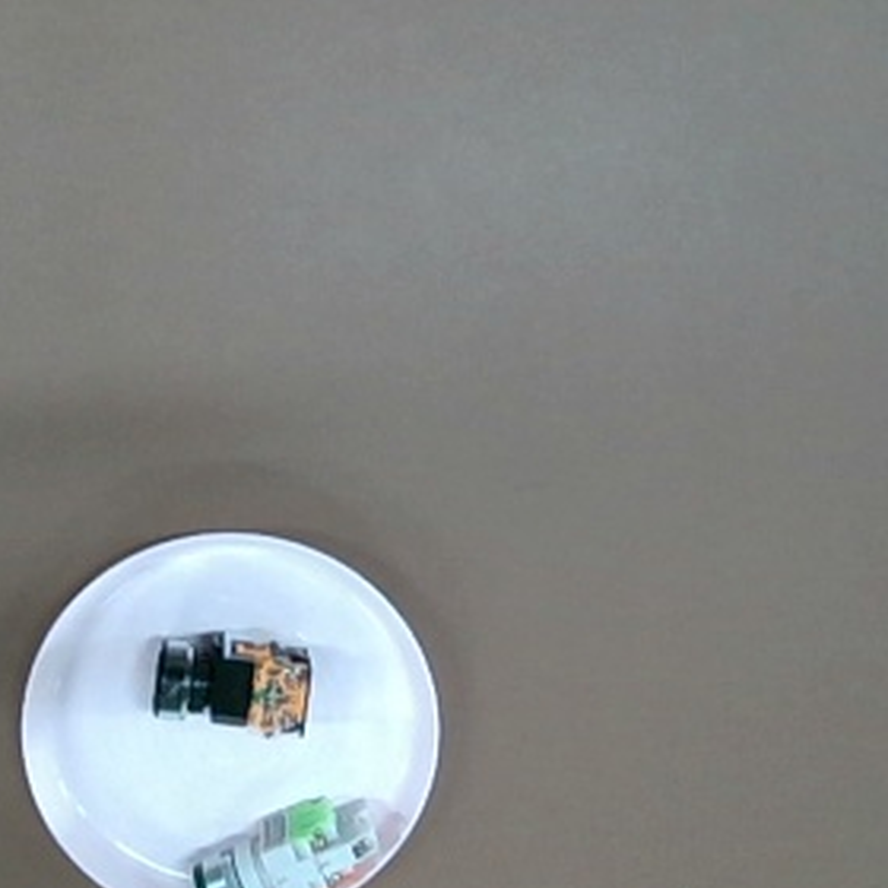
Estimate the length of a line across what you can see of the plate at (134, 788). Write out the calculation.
Actual size ≈ 18.3 cm
Edge pixels: (23, 731), (436, 731)
Size in the image = 436 − 23 = 413 px
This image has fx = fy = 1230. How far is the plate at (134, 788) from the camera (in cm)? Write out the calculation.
Depth = focal length × actual size / size in the image = 1230 × 18.3 / 413 = 54.5 cm
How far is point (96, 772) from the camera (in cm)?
55.7
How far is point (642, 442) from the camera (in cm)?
54.6
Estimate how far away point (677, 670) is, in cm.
56.5
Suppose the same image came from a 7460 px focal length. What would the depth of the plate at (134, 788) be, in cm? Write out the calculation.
Depth = focal length × actual size / size in the image = 7460 × 18.3 / 413 = 330.6 cm
